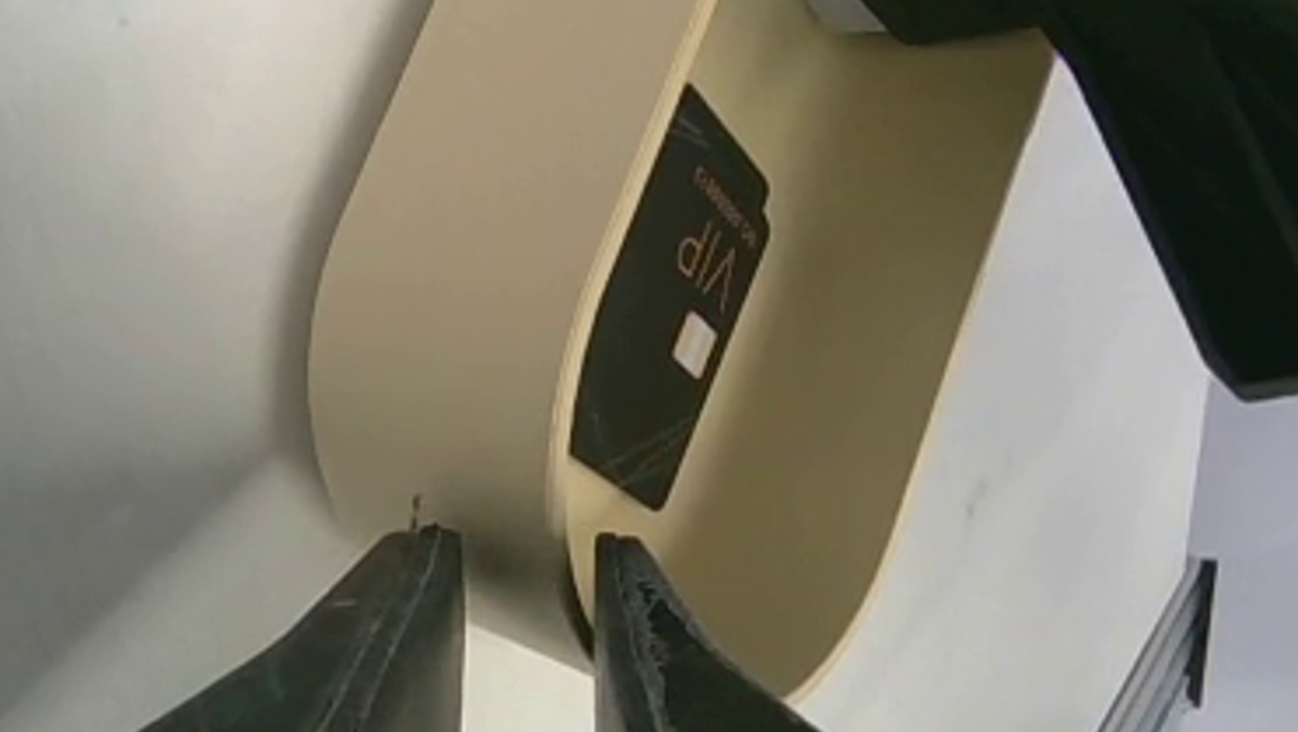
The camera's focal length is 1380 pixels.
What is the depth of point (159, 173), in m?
0.143
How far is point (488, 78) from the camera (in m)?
0.152
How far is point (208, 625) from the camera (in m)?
0.163
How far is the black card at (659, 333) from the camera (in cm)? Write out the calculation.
Physical size ≈ 5.8 cm
Edge pixels: (605, 474), (735, 141)
Apparent size = √((735 − 605)² + (474 − 141)²) = 357 px
Depth = focal length × physical size / apparent size = 1380 × 5.8 / 357 = 22.4 cm
